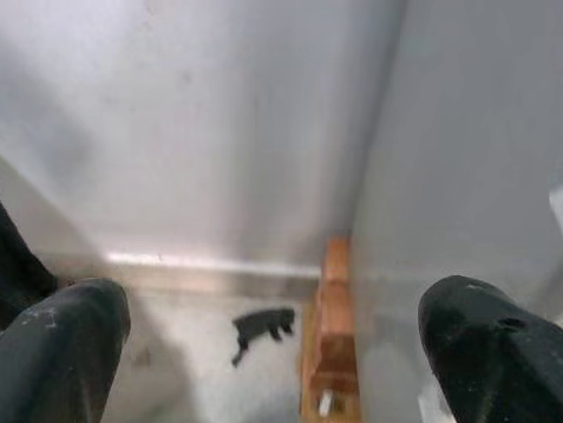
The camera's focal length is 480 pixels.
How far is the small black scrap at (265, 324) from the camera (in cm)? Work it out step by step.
Physical size ≈ 12.7 cm
Opposite edges: (237, 341), (292, 310)
Apparent size = √((292 - 237)² + (341 - 310)²) = 63 px
Distance from the camera = focal length × physical size / apparent size = 480 × 12.7 / 63 = 96.8 cm
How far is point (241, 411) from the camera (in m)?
0.827
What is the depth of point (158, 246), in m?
0.898
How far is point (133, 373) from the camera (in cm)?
86.9
